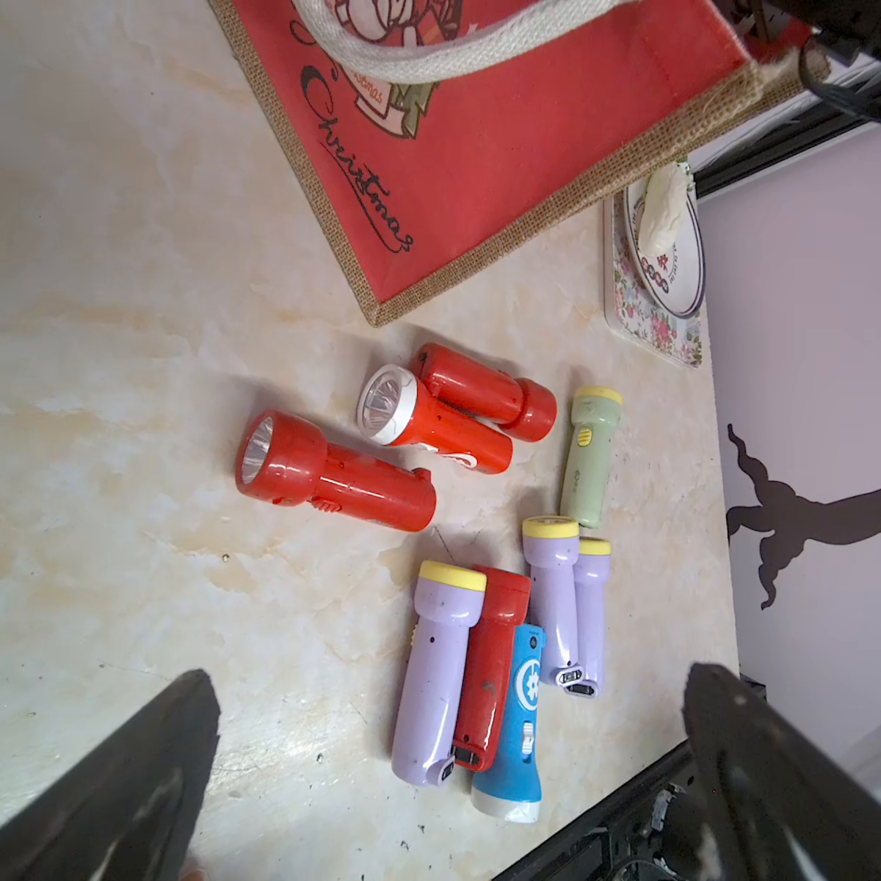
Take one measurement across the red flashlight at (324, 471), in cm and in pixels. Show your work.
Real span: about 12.2 cm
Opposite edges: (240, 446), (435, 505)
Apparent span = sqrt((435 - 240)^2 + (505 - 446)^2) = 204 px
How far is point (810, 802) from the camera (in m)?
0.07
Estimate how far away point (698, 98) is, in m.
0.17
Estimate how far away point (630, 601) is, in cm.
52.2
